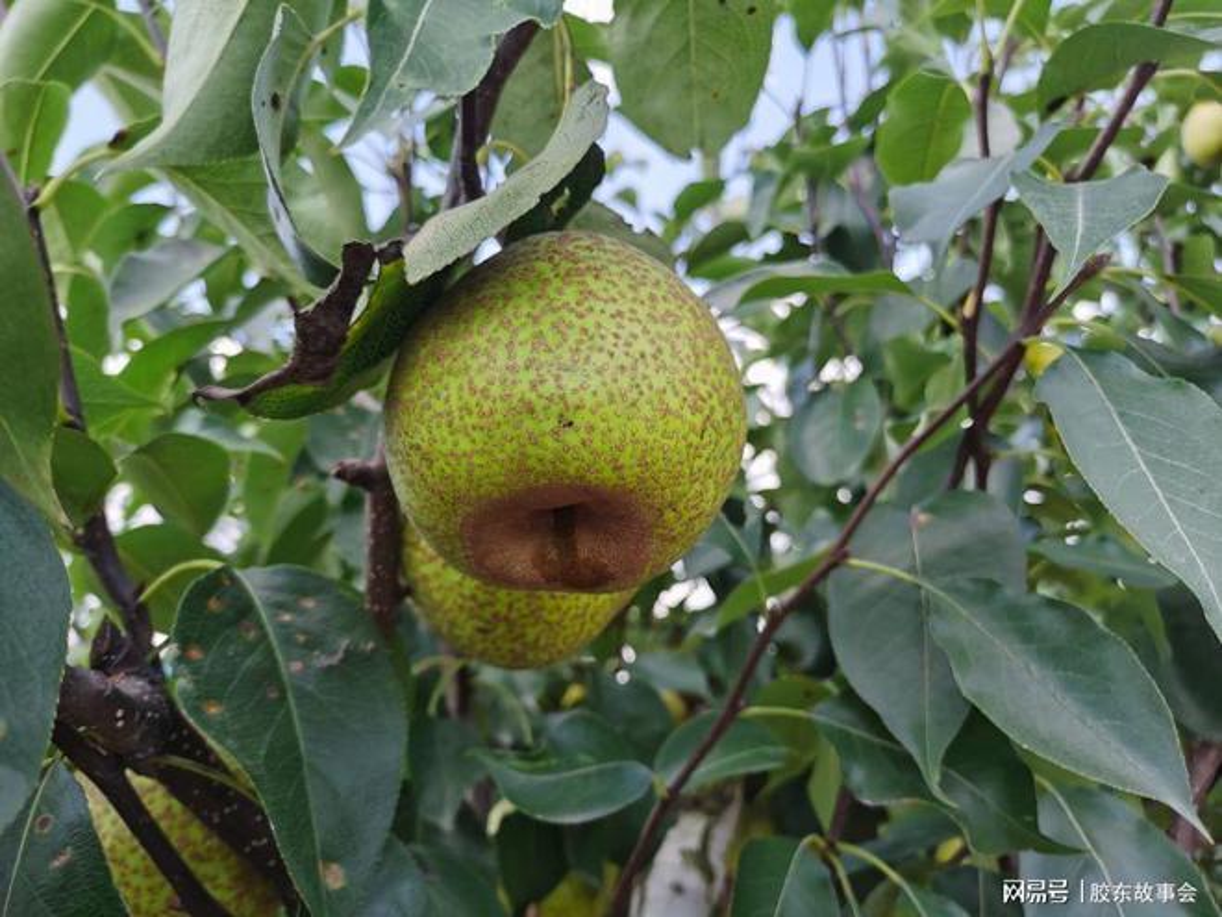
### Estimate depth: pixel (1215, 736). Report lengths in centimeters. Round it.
52

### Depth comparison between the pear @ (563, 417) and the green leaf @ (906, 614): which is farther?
green leaf

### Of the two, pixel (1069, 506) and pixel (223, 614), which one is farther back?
pixel (1069, 506)

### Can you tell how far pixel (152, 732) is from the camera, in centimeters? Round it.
44

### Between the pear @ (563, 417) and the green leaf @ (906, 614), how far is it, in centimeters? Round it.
15

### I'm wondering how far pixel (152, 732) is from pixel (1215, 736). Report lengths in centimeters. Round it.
29

